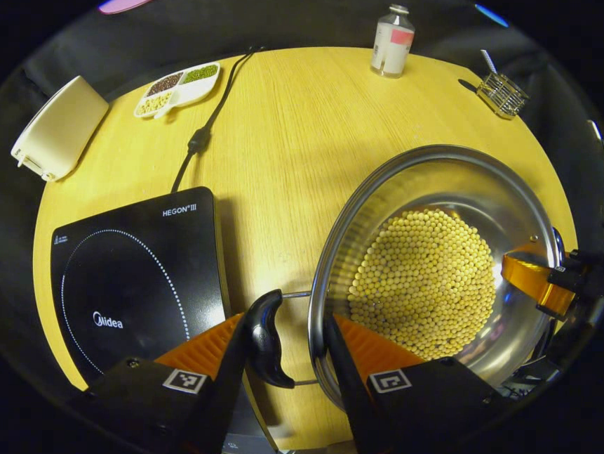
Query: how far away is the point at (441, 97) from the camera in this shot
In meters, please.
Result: 0.293 meters.
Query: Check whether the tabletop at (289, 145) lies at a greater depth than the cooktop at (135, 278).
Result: Yes.
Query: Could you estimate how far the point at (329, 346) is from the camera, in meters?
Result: 0.109 meters.
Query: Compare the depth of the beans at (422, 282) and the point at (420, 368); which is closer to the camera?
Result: The point at (420, 368).
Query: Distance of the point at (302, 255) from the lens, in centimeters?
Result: 21.3 centimeters.
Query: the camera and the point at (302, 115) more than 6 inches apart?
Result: Yes.
